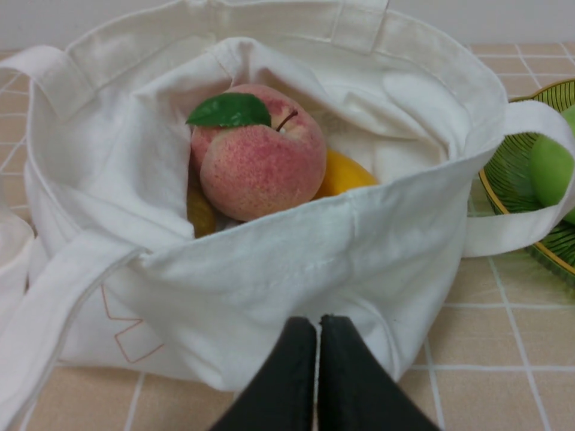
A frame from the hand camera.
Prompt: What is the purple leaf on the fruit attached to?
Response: The leaf is green, not purple, and it's attached to the top of the peach.

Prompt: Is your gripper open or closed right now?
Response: It looks closed, or nearly so.

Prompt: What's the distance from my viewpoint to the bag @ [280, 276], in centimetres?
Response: 19.8 centimetres.

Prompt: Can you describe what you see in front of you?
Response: A white fabric bag sits open on a tan tiled surface, with a pinkish peach and some yellowish items inside it. At the right edge is part of a green woven basket holding something green. The dark tips of my gripper are at the bottom, in front of the bag.

